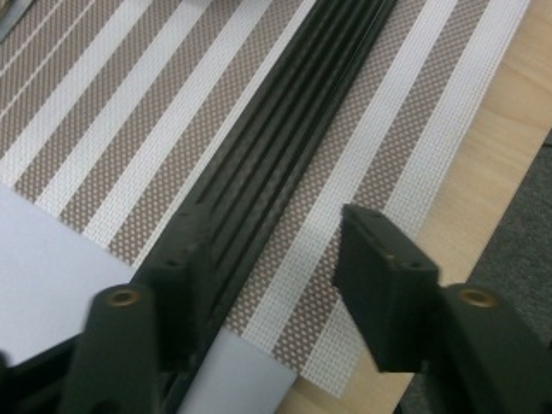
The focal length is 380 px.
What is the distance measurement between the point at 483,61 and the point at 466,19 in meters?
0.020

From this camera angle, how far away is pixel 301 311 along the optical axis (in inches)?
5.16

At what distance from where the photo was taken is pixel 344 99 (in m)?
0.151

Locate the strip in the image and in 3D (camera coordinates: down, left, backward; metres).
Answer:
[297, 112], at (-0.036, -0.008, -0.146)

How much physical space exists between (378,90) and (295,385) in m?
0.118

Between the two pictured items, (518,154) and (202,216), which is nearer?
(202,216)

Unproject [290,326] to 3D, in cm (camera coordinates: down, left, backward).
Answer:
(4.1, -0.5, -12.9)

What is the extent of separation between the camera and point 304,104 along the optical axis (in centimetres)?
14.7

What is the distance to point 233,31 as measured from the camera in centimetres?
15.7

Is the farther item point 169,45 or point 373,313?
point 169,45

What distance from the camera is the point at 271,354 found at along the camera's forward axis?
0.127 metres

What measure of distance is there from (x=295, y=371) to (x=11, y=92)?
0.508 feet

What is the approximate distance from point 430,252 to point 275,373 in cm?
8.0

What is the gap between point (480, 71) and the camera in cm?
16.0

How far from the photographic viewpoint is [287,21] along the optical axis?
160 mm

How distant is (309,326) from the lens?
0.130 metres

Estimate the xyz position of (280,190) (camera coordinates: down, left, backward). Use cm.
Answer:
(-0.6, -0.1, -13.8)

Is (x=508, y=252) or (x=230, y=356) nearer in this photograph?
(x=230, y=356)
